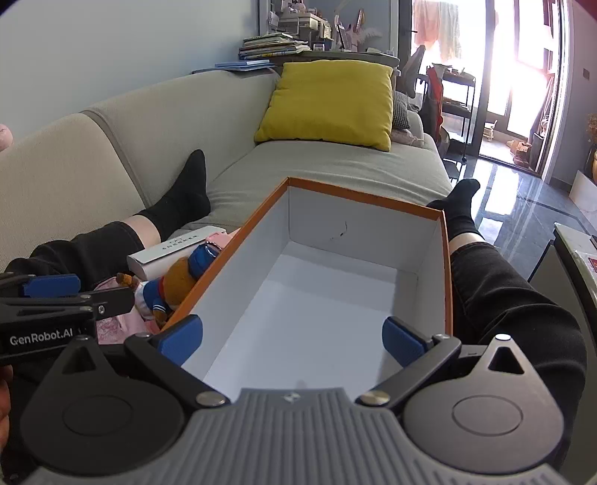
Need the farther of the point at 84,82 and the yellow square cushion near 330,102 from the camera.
the yellow square cushion near 330,102
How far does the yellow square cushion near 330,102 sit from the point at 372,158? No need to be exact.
0.27m
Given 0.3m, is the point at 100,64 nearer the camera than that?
no
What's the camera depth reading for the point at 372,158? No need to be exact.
0.69m
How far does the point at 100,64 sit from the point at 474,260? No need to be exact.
0.95m
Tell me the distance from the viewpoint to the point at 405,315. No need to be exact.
0.31m
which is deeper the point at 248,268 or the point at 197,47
the point at 197,47
